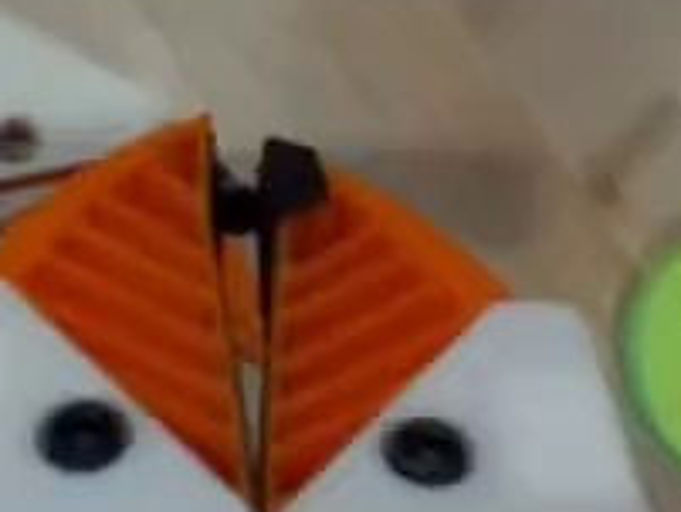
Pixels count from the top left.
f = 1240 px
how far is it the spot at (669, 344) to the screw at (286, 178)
0.281 metres
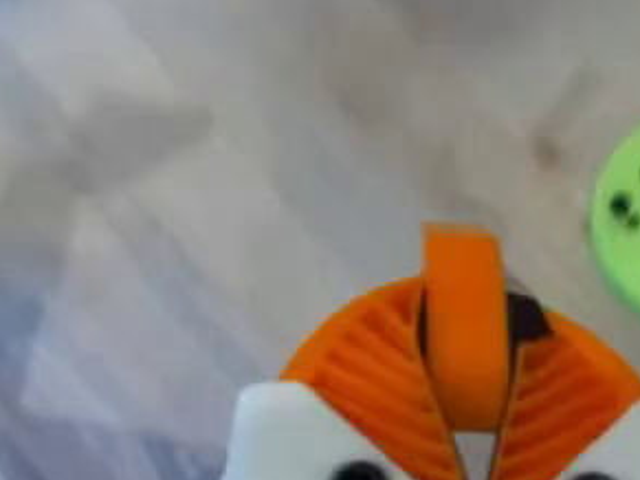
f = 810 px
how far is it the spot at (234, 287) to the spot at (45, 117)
0.118 metres
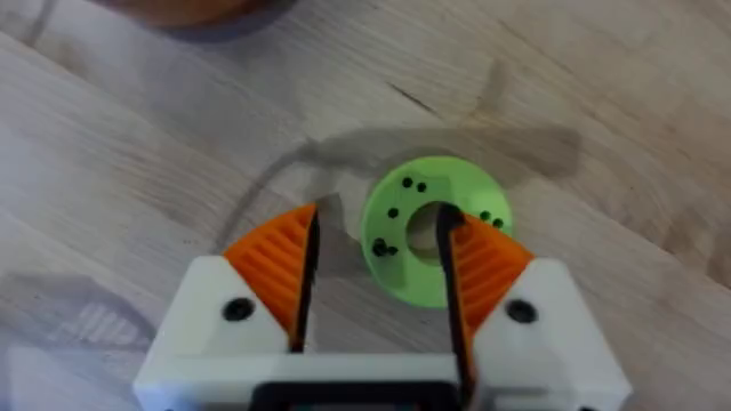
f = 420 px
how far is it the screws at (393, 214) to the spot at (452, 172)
0.041 metres
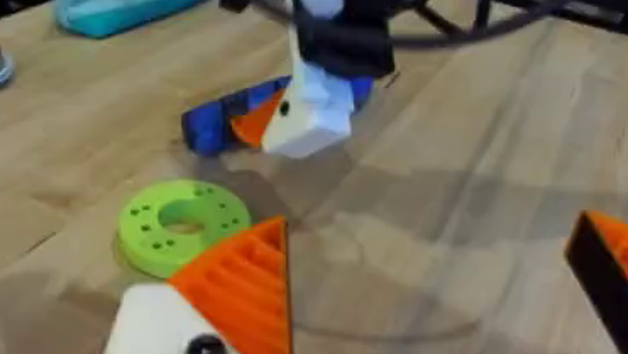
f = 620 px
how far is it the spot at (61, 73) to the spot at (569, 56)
0.587 metres
